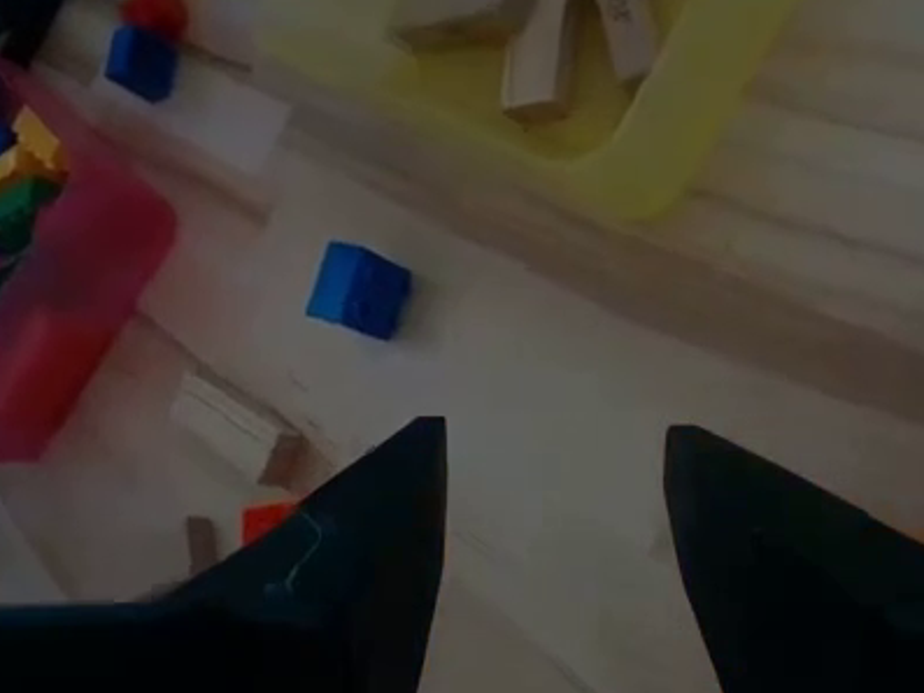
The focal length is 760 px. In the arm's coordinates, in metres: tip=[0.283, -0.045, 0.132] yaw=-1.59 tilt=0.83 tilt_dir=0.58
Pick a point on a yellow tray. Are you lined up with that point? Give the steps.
Yellow tray: at (617, 159)
Going straight down, the gripper lands at: (781, 499)
Gap right in the image ≈ -0.024 m
Gap up in the image ≈ 0.095 m
Image right, in the arm's axes = (cos(yaw), sin(yaw)) = (cos(-1.59), sin(-1.59)) = (-0.019, -1.000)
Image up, in the arm's axes = (-sin(yaw), cos(yaw)) = (1.000, -0.019)
Move = gap right × image right + gap up × image up = -0.024 × (-0.019, -1.000) + 0.095 × (1.000, -0.019) = (0.095, 0.022) m
Goal = tip + move = (0.283, -0.045) + (0.095, 0.022) = (0.378, -0.023) m
Length of the move = √(0.095² + 0.022²) = 0.098 m
Lined up (within 0.02 m)? 0.098 ≥ 0.02, so no
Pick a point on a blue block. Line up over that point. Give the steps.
Blue block: at (143, 56)
Going straight down, the gripper lands at: (781, 499)
Gap right in the image ≈ -0.322 m
Gap up in the image ≈ 0.259 m
Image right, in the arm's axes = (cos(yaw), sin(yaw)) = (cos(-1.59), sin(-1.59)) = (-0.019, -1.000)
Image up, in the arm's axes = (-sin(yaw), cos(yaw)) = (1.000, -0.019)
Move = gap right × image right + gap up × image up = -0.322 × (-0.019, -1.000) + 0.259 × (1.000, -0.019) = (0.265, 0.317) m
Goal = tip + move = (0.283, -0.045) + (0.265, 0.317) = (0.548, 0.272) m
Length of the move = √(0.265² + 0.317²) = 0.413 m
Lined up before the move (within 0.02 m)? 0.413 ≥ 0.02, so no
